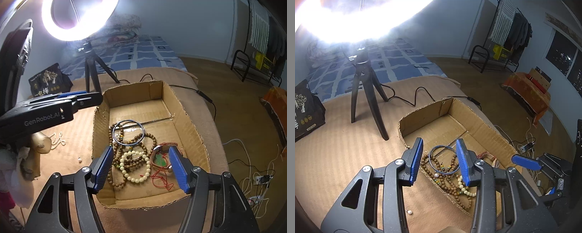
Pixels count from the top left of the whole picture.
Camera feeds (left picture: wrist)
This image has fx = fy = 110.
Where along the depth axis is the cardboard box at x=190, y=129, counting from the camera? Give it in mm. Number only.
188
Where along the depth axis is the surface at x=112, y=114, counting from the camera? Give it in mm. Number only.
287
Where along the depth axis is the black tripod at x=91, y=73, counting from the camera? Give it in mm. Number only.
276
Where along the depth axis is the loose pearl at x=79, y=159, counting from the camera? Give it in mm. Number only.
214
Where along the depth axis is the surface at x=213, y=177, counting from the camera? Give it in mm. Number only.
65
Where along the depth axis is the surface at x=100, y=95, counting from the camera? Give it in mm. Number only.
143
